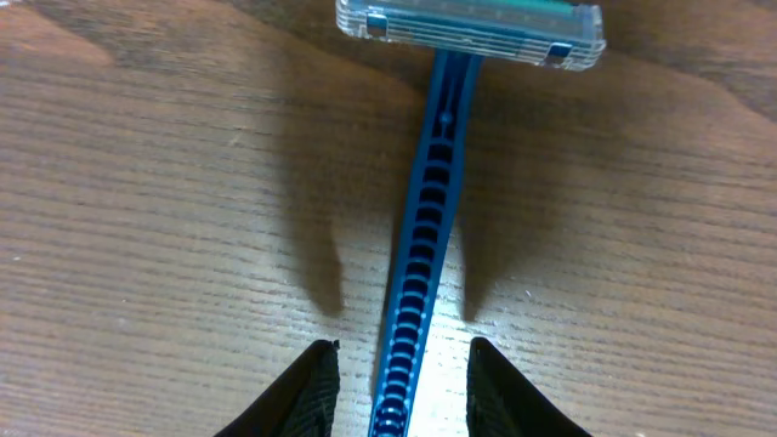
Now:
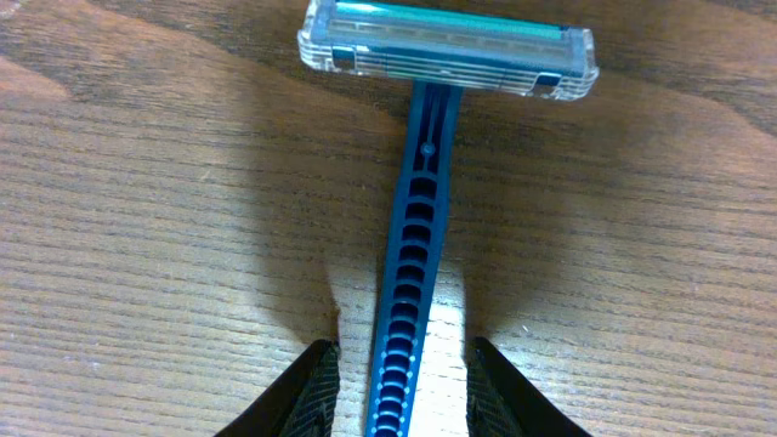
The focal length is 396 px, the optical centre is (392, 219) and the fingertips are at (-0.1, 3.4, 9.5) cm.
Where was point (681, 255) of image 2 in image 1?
[675, 226]
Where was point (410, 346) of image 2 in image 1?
[419, 319]
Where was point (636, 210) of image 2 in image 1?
[635, 183]
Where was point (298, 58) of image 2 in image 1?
[329, 30]
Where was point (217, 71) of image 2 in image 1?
[252, 40]
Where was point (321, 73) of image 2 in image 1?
[351, 42]
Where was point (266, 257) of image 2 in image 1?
[288, 220]
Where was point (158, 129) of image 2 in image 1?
[193, 94]
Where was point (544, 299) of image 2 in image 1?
[546, 265]
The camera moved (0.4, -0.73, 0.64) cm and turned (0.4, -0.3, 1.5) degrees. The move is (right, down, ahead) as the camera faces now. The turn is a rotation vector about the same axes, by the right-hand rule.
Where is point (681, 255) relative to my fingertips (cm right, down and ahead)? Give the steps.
Match in image 1: (675, 226)
Lens distortion: small
Corrected for the turn = (675, 226) rotated by (-0.4, 0.3, -1.5) degrees = (678, 221)
Disparity in y = 221 - 255 = -34 px
Pixels from centre = 221 - 219 = 2 px
Depth = (focal length * move down - pixels from centre * move ahead) / disparity = (396 * (-0.73) - 2 * 0.64) / (-34) = (-289.08 - 1.28) / (-34) = -290.36 / (-34) = 8.5 cm
Right of the camera = (x - centre x) * depth / focal length = (681 - 392) * 8.5 / 396 = 6.2 cm
Down from the camera = (y - centre y) * depth / focal length = (255 - 219) * 8.5 / 396 = 0.8 cm
From the fingertips = (right, down, depth) - fingertips = (6.2, 0.8, 8.5) - (-0.1, 3.4, 9.5) = (6.3, -2.6, -1.0) cm
Between the fingers? no
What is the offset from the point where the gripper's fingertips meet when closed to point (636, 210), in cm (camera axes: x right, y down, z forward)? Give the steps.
Match in image 1: (635, 183)
Lens distortion: small
Corrected for the turn = (635, 183) rotated by (-0.4, 0.3, -1.5) degrees = (637, 179)
Disparity in y = 179 - 210 = -31 px
Pixels from centre = 179 - 219 = -40 px
Depth = (focal length * move down - pixels from centre * move ahead) / disparity = (396 * (-0.73) - (-40) * 0.64) / (-31) = (-289.08 - (-25.6)) / (-31) = -263.48 / (-31) = 8.5 cm
Right of the camera = (x - centre x) * depth / focal length = (636 - 392) * 8.5 / 396 = 5.2 cm
Down from the camera = (y - centre y) * depth / focal length = (210 - 219) * 8.5 / 396 = -0.2 cm
From the fingertips = (right, down, depth) - fingertips = (5.2, -0.2, 8.5) - (-0.1, 3.4, 9.5) = (5.3, -3.6, -1.0) cm
Between the fingers? no
